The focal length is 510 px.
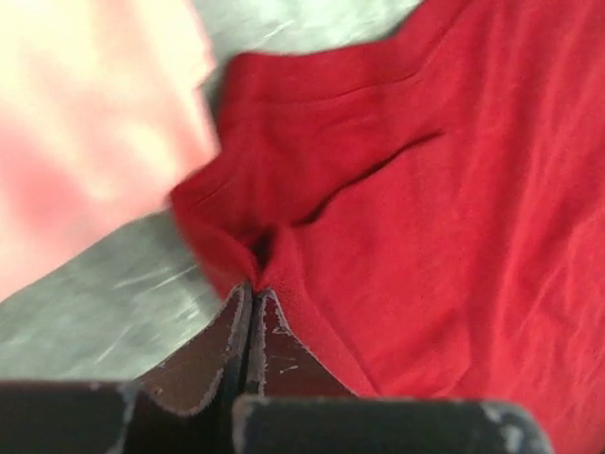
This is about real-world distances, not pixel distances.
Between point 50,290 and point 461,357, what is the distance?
25.9 centimetres

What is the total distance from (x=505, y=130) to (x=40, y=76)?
246 millimetres

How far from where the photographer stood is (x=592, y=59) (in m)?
0.32

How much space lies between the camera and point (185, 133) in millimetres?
158

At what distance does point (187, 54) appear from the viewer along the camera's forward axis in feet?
0.50

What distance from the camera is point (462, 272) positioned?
317mm

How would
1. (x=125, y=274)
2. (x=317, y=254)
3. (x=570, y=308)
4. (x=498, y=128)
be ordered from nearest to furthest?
1. (x=125, y=274)
2. (x=317, y=254)
3. (x=498, y=128)
4. (x=570, y=308)

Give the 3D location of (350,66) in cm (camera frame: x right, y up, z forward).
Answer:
(2.1, 7.0, 22.3)

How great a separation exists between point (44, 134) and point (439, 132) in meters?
0.19

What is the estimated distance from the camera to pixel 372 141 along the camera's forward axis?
24.4 cm

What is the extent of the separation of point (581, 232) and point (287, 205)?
0.26m

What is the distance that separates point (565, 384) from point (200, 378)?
19.04 inches

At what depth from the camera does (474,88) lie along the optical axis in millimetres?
268

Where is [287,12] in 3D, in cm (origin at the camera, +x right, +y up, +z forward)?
(-0.6, 8.3, 19.7)

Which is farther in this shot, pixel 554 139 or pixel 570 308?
pixel 570 308

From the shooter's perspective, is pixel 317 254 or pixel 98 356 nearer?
pixel 98 356

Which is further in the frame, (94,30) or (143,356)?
(143,356)

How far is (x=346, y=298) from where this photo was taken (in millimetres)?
264

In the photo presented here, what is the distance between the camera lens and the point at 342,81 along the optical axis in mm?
223

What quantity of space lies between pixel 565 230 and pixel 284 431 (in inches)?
14.87

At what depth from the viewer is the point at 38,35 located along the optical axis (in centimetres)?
13.0

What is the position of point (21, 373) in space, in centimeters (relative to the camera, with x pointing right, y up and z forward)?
(-10.8, -5.6, 18.5)

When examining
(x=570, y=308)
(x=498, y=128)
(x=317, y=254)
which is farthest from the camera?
(x=570, y=308)
